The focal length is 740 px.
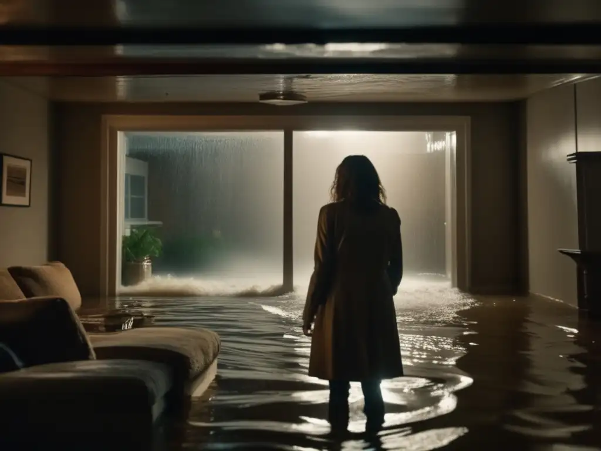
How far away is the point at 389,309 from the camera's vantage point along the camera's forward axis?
3629 millimetres

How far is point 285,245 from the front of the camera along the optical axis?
1046cm

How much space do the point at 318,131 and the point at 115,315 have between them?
5.68 metres

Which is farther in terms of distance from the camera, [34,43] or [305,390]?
[34,43]

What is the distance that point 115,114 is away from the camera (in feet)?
33.7

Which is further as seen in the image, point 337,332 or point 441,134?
point 441,134

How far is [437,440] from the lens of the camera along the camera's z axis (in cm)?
351

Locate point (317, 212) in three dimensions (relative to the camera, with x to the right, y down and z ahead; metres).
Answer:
(0.25, -0.19, 10.92)

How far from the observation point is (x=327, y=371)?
11.8ft

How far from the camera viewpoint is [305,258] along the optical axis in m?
10.8

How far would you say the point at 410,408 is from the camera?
4090 mm

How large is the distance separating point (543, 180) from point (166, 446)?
740 cm

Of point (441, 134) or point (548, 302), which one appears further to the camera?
point (441, 134)

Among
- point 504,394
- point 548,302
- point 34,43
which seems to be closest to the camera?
point 504,394

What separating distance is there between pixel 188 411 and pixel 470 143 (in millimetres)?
7455

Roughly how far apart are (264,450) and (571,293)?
20.9 feet

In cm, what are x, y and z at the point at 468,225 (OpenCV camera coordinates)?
(236, 0, 1039)

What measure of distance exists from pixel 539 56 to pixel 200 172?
540cm

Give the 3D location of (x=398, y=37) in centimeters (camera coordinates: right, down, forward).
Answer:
(83, -159, 623)

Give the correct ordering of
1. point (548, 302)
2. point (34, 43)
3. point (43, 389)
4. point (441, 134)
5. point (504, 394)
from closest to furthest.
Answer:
1. point (43, 389)
2. point (504, 394)
3. point (34, 43)
4. point (548, 302)
5. point (441, 134)

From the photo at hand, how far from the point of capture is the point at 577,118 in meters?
8.46

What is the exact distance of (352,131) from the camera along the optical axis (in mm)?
10633

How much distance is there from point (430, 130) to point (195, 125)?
11.0 ft
